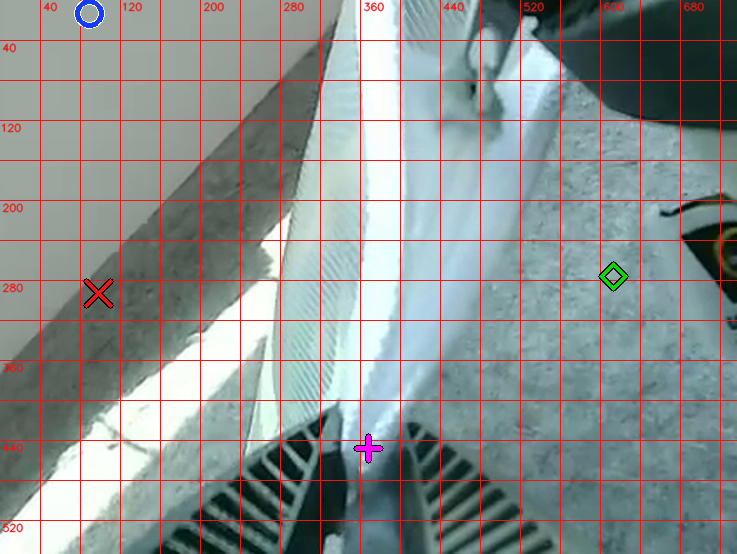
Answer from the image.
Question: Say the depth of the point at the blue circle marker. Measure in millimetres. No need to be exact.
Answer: 414 mm

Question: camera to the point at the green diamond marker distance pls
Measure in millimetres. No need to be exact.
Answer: 271 mm

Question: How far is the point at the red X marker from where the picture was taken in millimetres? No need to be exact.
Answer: 435 mm

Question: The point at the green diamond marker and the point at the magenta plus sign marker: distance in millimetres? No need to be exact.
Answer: 175 mm

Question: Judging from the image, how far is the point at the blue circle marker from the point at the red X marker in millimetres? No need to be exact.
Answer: 144 mm

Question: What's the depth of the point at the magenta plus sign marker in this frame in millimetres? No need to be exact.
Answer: 119 mm

